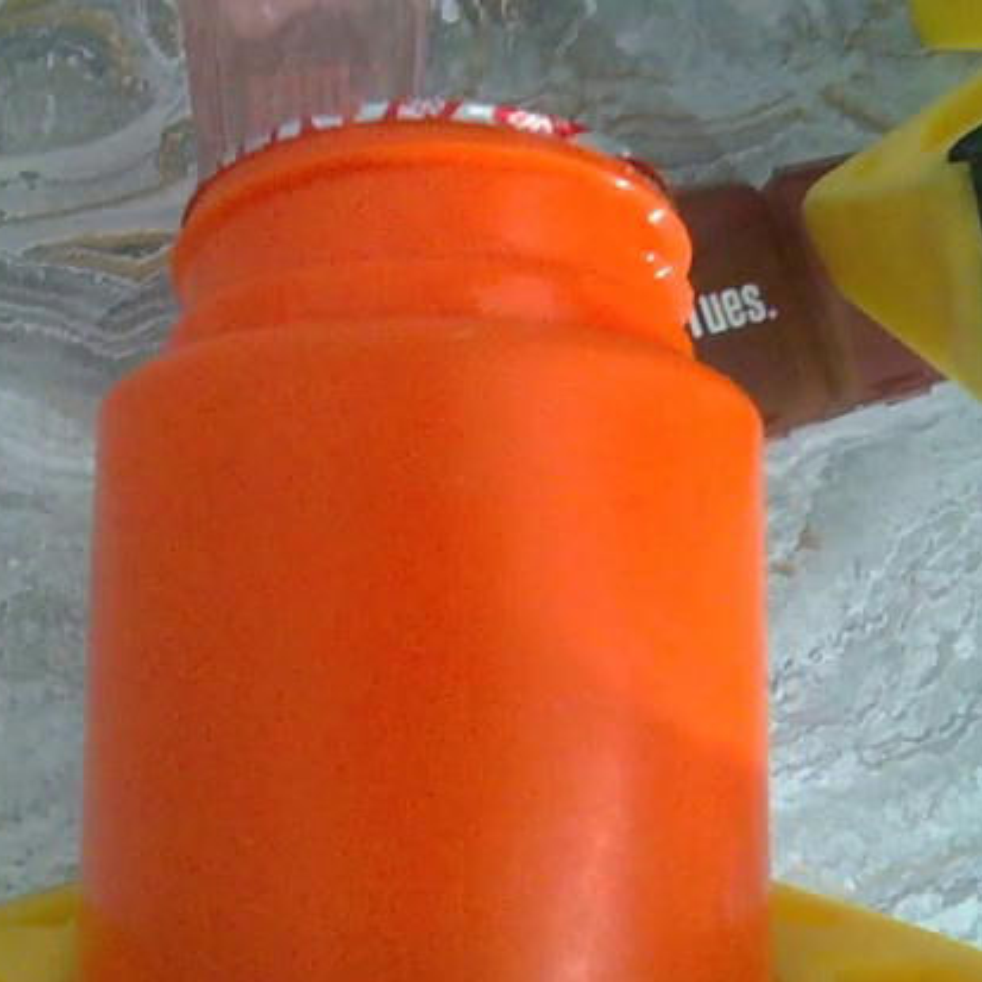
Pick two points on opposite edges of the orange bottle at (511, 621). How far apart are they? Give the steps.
Actual size ≈ 4.8 cm
Endpoints: (93, 621), (762, 621)
Size in pixels = 762 - 93 = 669 px
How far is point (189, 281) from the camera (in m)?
0.071
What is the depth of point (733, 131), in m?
0.170
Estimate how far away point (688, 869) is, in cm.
6.0
